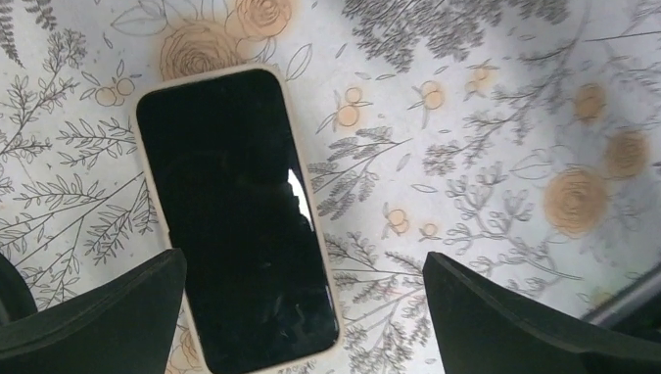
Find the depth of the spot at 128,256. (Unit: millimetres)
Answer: 205 mm.
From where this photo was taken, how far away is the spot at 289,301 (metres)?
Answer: About 0.209 m.
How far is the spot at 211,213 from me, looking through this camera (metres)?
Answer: About 0.200 m from the camera.
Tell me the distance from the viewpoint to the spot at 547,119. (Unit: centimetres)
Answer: 24.2 cm or so.
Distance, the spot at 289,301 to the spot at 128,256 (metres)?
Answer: I get 0.084 m.
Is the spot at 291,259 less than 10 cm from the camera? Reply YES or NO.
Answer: NO.
